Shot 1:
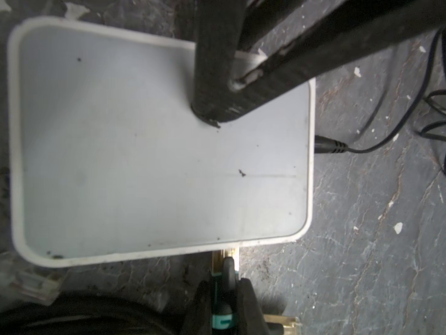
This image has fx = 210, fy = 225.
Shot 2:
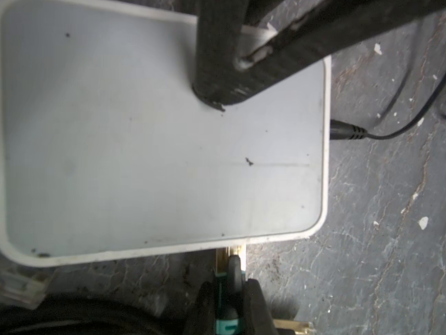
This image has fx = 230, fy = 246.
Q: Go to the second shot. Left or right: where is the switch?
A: left
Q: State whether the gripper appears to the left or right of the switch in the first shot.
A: right
